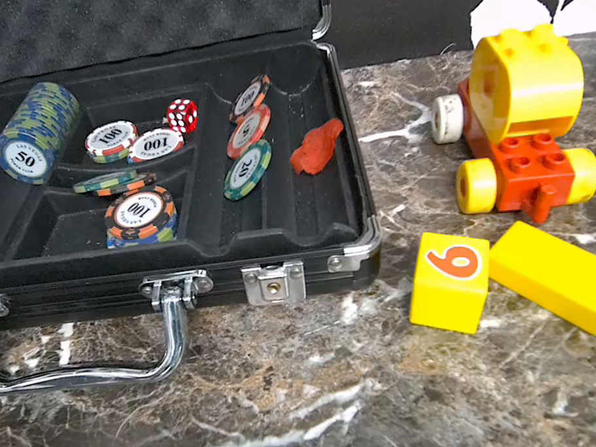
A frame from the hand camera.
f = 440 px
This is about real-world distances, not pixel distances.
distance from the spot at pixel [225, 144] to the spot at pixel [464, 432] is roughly 213mm
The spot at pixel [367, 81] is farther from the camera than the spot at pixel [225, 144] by 68mm.
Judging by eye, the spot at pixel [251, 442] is 168mm from the camera.
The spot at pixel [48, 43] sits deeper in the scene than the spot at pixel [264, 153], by 85mm.
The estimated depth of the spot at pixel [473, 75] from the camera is 268mm.
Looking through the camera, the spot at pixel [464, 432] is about 165mm away.
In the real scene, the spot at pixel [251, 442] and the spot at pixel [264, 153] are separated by 148mm, point to point.
